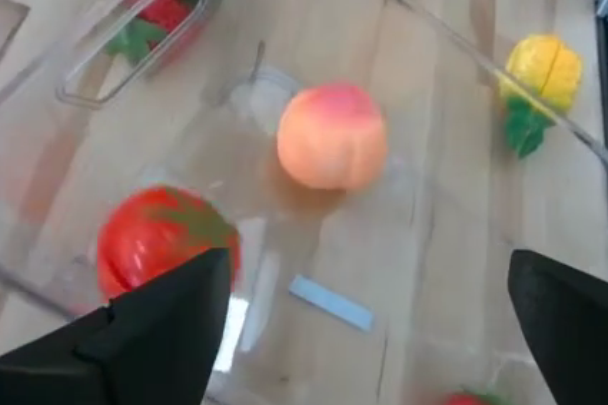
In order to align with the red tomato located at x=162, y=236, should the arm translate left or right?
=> Hmm, left.
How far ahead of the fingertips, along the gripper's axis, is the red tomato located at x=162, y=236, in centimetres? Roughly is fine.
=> Close to 5 centimetres.
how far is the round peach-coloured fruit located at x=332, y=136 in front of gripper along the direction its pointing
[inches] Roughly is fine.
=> 4 inches from the fingertips.
